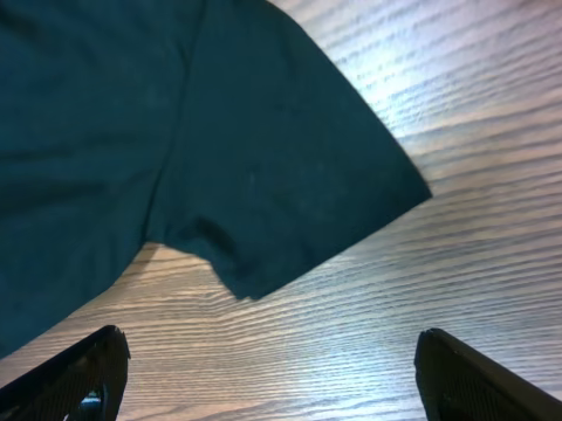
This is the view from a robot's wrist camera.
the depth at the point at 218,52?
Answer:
The point at 218,52 appears at a camera distance of 23.2 cm.
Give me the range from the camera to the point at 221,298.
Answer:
Along the camera's viewing axis, the point at 221,298 is 27.8 cm out.
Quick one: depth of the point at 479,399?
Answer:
The camera depth at the point at 479,399 is 6.9 cm.
